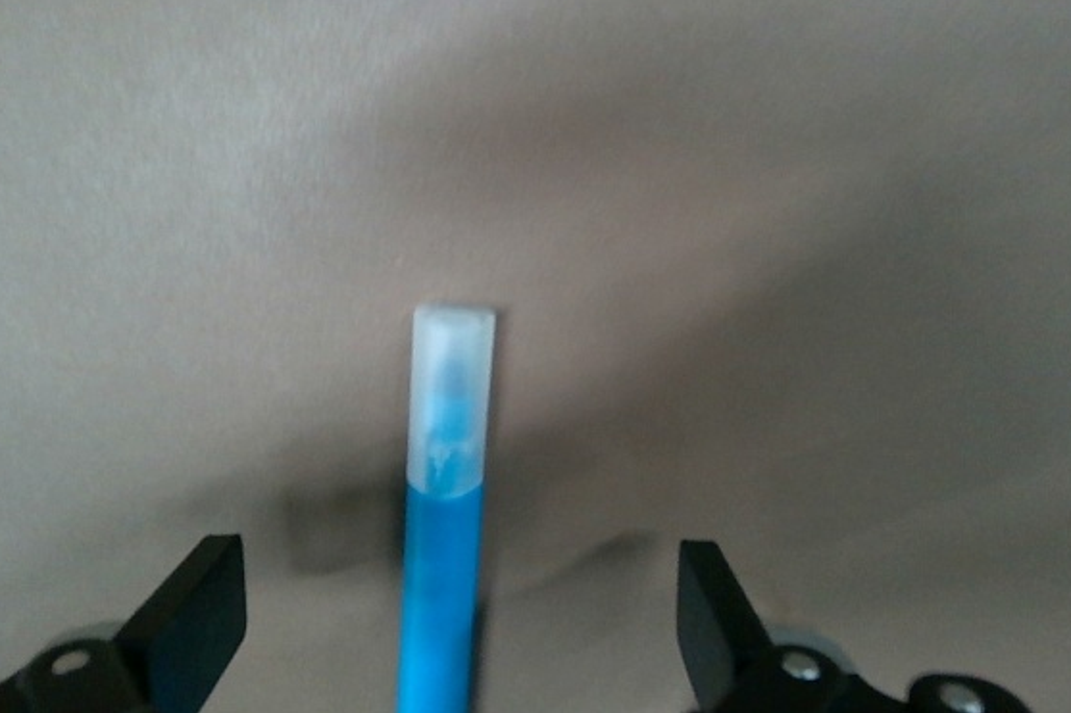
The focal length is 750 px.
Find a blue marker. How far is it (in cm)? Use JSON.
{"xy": [447, 537], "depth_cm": 15.1}
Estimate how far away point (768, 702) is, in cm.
9.8
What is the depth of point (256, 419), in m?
0.155
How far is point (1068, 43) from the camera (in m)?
0.135
